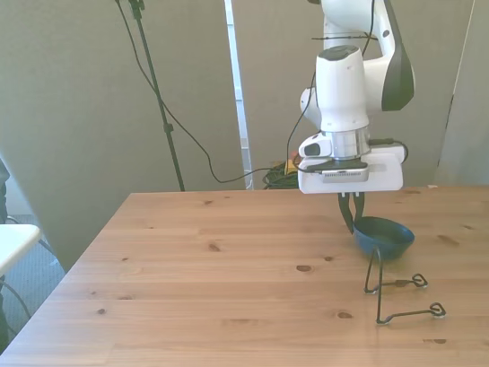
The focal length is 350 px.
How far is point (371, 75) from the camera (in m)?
0.630
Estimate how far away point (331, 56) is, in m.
0.564
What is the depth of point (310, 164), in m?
0.668
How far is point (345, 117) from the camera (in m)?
0.592
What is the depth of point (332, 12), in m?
0.734
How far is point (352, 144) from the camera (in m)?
0.608
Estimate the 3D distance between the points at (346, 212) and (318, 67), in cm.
27.8
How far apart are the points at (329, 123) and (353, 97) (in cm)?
5.8
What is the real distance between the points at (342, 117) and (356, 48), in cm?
11.1
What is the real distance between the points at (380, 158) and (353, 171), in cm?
5.7
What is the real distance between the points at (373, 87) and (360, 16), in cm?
19.0
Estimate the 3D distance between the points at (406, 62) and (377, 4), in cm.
15.4
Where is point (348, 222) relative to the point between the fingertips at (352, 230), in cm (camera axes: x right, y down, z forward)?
-1.1, -1.7, -1.8
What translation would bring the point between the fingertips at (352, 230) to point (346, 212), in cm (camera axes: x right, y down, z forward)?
-1.6, -3.7, -2.8
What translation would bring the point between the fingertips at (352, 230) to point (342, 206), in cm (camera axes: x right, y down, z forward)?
-2.5, -4.8, -3.1
